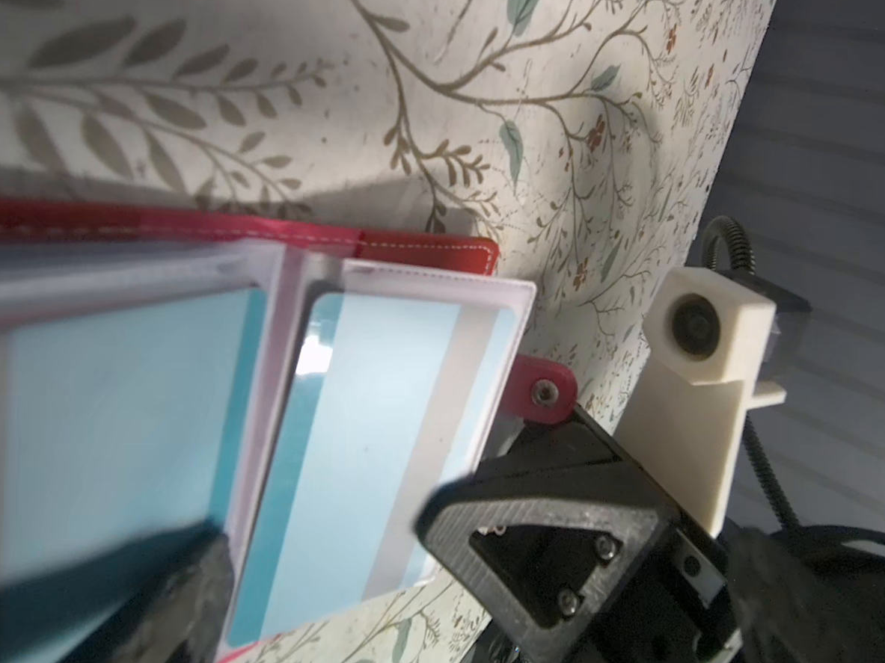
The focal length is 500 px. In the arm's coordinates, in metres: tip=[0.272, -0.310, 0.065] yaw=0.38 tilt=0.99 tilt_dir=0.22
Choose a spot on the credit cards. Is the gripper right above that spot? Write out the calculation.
Credit cards: at (372, 436)
Going straight down, the gripper lands at: (331, 461)
Offset right in the image ≈ 0.010 m
Offset up in the image ≈ -0.001 m
Image right, in the arm's axes = (cos(yaw), sin(yaw)) = (cos(0.38), sin(0.38)) = (0.929, 0.371)
Image up, in the arm's axes = (-sin(yaw), cos(yaw)) = (-0.371, 0.929)
Move = offset right × image right + offset up × image up = 0.010 × (0.929, 0.371) + (-0.001) × (-0.371, 0.929) = (0.010, 0.003) m
Target = tip + move = (0.272, -0.310) + (0.010, 0.003) = (0.282, -0.307) m
Length of the move = √(0.010² + 0.003²) = 0.010 m
Lined up (within 0.02 m)? 0.010 < 0.02, so yes
